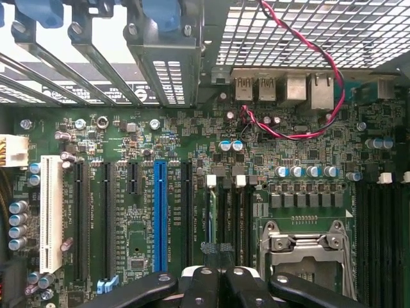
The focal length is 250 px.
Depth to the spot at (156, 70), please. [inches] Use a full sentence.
From where the picture was taken, the spot at (156, 70) is about 4.7 inches away.
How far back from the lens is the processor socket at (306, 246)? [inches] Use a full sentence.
The estimated depth of the processor socket at (306, 246) from the camera is 7.9 inches.
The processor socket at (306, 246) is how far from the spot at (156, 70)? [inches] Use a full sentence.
The estimated distance from the processor socket at (306, 246) to the spot at (156, 70) is 6.9 inches.
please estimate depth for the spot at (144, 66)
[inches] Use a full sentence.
Looking through the camera, the spot at (144, 66) is about 4.5 inches away.
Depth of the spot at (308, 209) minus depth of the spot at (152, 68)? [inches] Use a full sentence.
The spot at (308, 209) is more remote from the camera than the spot at (152, 68) by 3.7 inches.
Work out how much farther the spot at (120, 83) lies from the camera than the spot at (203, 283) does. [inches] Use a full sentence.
Measured from the camera, the spot at (120, 83) sits behind the spot at (203, 283) by 2.2 inches.
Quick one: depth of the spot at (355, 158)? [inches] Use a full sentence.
In camera coordinates, the spot at (355, 158) has a depth of 8.4 inches.
